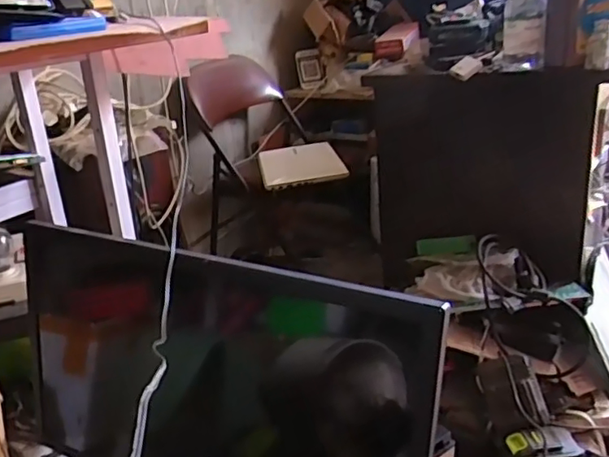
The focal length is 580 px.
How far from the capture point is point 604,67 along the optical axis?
1.155m

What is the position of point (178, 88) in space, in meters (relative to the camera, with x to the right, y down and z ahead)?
(-0.378, -0.419, 1.721)

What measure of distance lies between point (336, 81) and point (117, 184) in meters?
1.418

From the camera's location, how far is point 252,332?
1771 mm

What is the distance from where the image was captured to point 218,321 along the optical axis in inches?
69.61

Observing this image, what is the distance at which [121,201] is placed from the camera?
104.7cm

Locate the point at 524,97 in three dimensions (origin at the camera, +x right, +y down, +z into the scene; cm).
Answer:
(47.0, -28.0, 129.1)

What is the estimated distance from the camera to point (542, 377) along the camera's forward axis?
1.141 m

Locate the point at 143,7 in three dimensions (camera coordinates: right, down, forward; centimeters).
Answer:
(-47.3, -64.6, 168.7)

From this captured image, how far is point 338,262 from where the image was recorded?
2178mm

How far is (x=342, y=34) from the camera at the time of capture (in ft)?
7.526

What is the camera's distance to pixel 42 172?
3.753 feet

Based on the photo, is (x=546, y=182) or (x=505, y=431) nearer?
(x=505, y=431)

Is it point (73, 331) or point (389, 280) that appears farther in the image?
point (389, 280)

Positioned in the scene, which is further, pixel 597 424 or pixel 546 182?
pixel 546 182

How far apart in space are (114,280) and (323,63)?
1462mm

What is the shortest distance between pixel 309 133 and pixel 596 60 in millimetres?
1351

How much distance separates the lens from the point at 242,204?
2083mm

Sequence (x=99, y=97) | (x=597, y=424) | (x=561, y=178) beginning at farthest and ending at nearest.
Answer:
(x=561, y=178), (x=597, y=424), (x=99, y=97)

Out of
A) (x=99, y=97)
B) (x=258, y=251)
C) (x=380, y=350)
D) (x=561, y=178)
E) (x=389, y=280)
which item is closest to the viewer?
(x=380, y=350)

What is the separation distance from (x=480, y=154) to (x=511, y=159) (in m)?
0.070

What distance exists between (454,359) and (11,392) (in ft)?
2.779

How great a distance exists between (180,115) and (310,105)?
0.745 m
